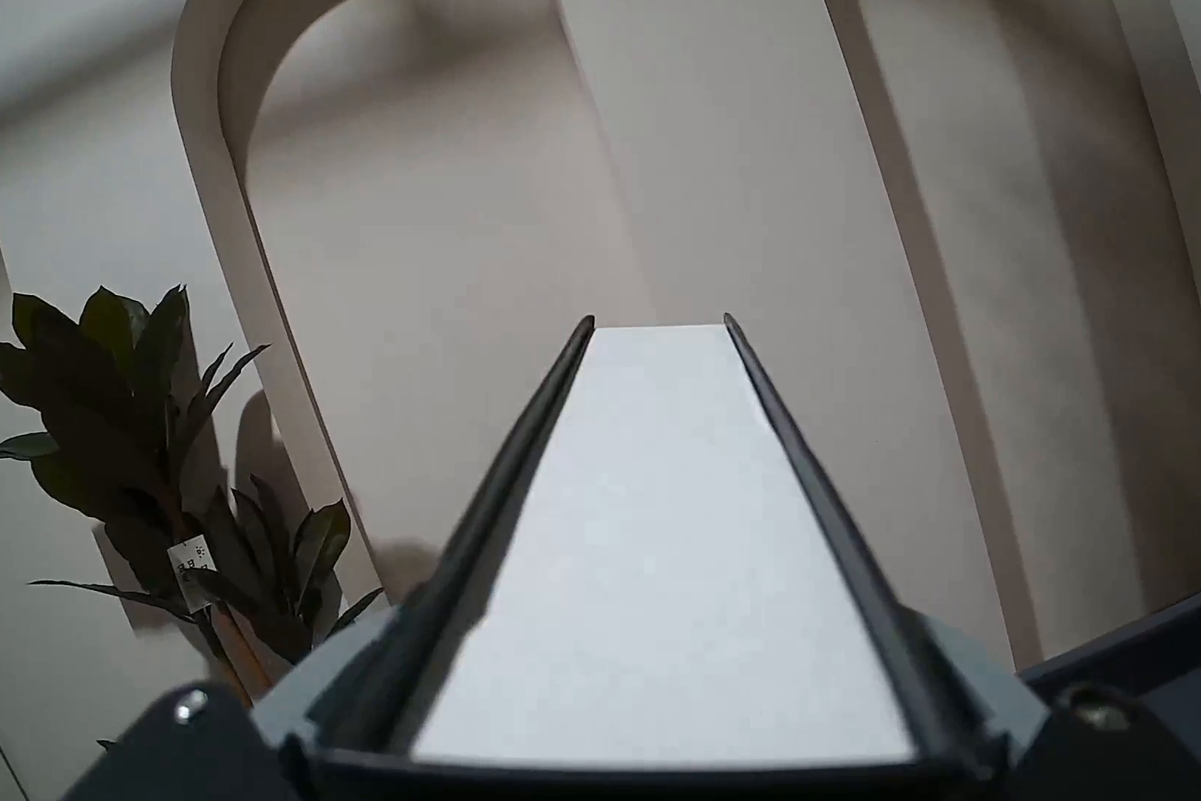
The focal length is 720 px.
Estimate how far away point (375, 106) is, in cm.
151.3
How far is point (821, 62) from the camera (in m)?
1.38
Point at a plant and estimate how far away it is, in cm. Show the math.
Pixel: (268, 575)
Edge pixels: (236, 612), (333, 503)
Apparent size = sqrt((333 - 236)^2 + (612 - 503)^2) = 146 px
Actual size ≈ 27.2 cm
Distance from the camera = focal length * actual size / apparent size = 720 * 27.2 / 146 = 134.1 cm
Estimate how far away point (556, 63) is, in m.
1.52
